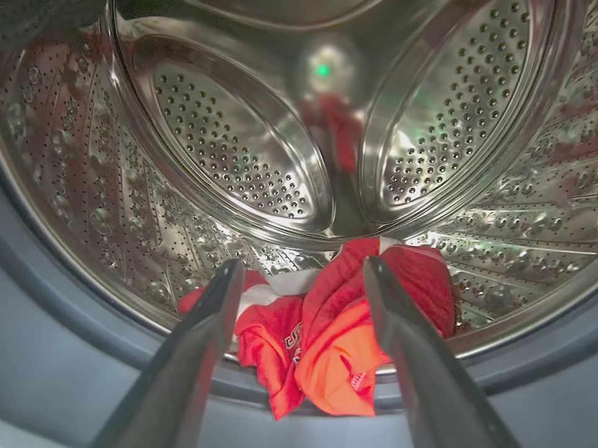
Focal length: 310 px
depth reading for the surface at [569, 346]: 15 cm
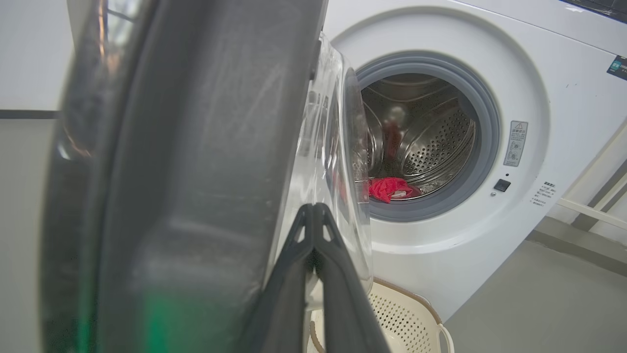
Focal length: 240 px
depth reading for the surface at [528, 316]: 76 cm
